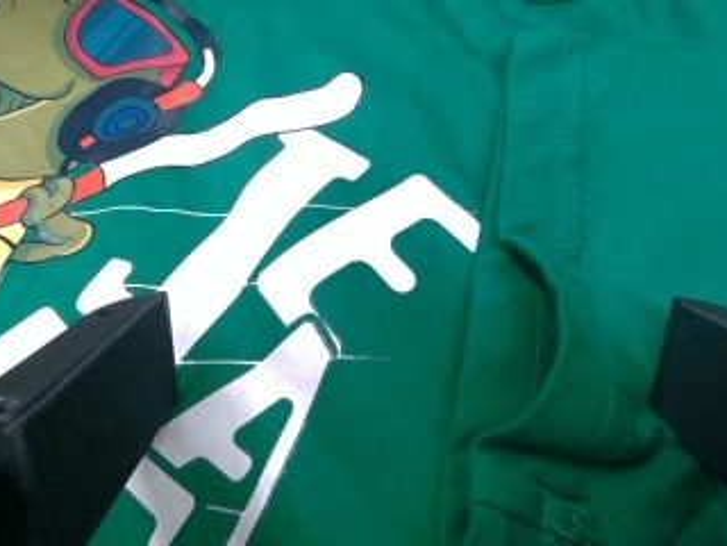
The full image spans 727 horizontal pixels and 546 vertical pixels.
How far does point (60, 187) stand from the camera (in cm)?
11.6

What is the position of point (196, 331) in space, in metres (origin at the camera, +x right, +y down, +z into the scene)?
(-0.030, 0.010, 0.087)

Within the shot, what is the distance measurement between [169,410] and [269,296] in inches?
1.00

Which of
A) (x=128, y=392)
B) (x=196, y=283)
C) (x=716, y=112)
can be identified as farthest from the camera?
(x=716, y=112)

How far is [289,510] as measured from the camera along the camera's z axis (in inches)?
2.98

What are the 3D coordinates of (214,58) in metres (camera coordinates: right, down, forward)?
(-0.038, -0.056, 0.127)

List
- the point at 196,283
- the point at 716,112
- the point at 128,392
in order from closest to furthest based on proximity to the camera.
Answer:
the point at 128,392, the point at 196,283, the point at 716,112

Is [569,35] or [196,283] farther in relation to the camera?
[569,35]

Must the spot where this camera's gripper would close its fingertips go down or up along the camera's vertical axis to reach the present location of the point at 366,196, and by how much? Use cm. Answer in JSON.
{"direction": "up", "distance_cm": 2.2}

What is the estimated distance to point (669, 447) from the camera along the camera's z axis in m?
0.079

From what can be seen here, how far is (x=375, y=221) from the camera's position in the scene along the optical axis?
0.098 meters

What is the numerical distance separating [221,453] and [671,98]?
12.8cm

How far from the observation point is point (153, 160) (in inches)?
4.15

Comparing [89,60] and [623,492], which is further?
[89,60]

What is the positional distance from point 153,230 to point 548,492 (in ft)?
0.278

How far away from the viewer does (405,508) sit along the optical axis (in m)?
0.076

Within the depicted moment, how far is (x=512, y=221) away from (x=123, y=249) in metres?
0.076

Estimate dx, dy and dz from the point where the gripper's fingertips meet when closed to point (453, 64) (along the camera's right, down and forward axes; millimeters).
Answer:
(14, -59, 11)

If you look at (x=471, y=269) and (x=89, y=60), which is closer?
(x=471, y=269)

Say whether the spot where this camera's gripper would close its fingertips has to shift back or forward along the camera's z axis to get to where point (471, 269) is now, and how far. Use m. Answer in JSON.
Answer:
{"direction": "back", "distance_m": 0.019}

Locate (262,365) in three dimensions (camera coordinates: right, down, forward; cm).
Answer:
(-1.7, 1.6, 8.5)

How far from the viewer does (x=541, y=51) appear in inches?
4.94

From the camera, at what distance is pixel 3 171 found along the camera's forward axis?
11.8cm

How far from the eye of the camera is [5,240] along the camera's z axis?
0.109m

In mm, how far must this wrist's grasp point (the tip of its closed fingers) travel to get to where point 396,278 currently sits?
20

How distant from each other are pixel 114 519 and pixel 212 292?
3.9cm

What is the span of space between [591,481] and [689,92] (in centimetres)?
10.0
